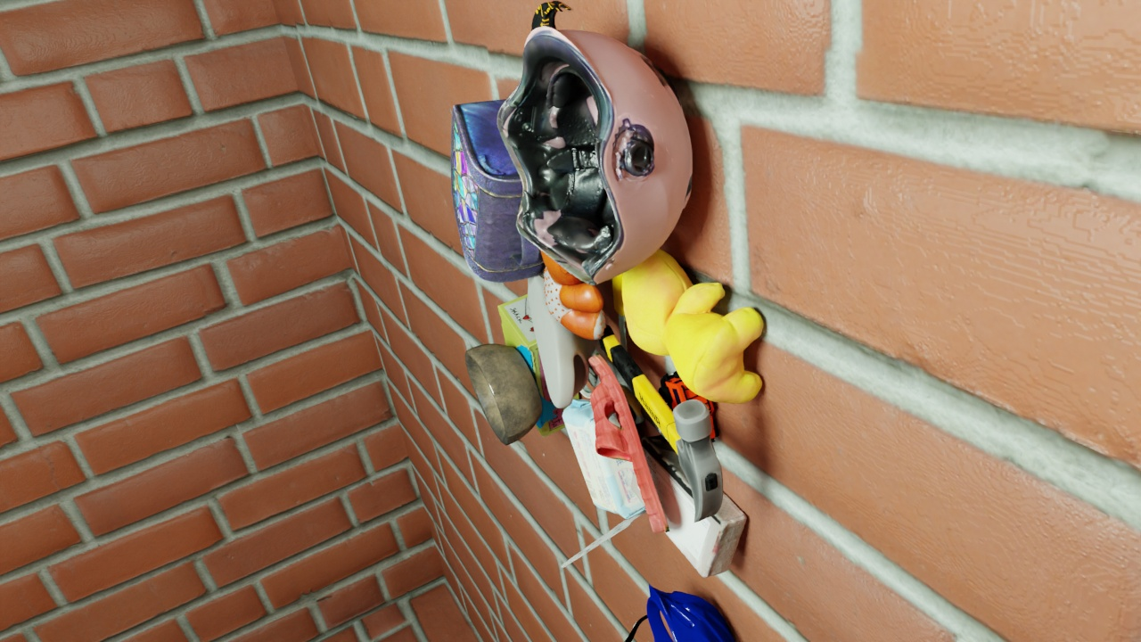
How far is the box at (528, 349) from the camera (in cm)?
133.5
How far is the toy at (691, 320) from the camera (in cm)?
88.9
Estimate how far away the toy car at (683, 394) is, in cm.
96.3
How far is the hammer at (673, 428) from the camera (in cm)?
96.3
